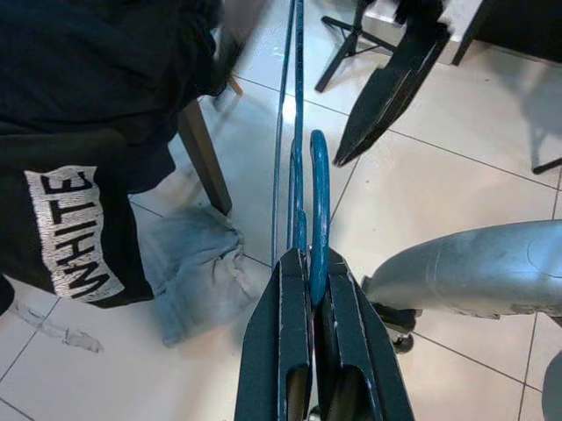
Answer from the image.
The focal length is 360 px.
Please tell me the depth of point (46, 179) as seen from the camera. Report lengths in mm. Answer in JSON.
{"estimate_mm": 281}
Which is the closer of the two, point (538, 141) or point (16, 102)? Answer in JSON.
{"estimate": "point (16, 102)"}
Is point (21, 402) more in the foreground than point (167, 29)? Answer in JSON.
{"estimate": false}
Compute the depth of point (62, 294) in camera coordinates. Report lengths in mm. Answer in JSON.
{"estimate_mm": 326}
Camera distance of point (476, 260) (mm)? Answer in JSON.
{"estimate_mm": 351}
